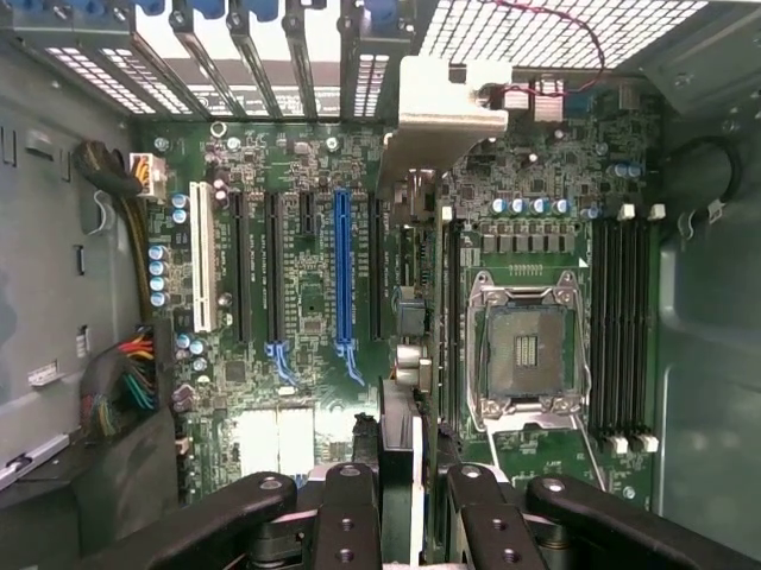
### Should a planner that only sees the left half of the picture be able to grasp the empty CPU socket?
No

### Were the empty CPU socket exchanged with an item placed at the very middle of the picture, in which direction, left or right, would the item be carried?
Right

